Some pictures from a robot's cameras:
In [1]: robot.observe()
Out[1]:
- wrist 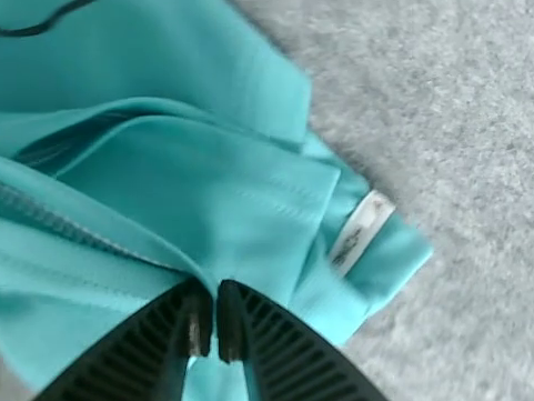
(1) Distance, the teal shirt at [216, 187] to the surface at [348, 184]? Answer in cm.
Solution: 4 cm
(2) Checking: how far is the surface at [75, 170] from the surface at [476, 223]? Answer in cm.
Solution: 15 cm
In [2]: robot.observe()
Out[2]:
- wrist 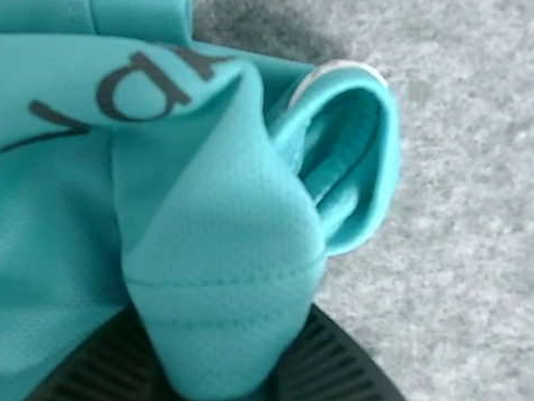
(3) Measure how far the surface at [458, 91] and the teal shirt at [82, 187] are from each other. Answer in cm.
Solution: 9 cm
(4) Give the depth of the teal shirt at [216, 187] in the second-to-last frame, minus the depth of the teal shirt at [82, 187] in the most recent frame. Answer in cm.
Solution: 5 cm
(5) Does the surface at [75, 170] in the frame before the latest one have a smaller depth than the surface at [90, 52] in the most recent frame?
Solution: nope
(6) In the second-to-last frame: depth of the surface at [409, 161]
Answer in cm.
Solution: 19 cm
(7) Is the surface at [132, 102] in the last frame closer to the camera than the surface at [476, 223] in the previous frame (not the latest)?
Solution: yep
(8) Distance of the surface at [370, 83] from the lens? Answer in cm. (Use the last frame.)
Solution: 10 cm
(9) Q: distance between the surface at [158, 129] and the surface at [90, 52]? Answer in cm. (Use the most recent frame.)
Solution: 2 cm
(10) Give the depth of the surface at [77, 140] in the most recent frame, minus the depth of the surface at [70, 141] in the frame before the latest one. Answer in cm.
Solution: -4 cm
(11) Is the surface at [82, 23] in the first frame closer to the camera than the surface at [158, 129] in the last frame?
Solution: nope
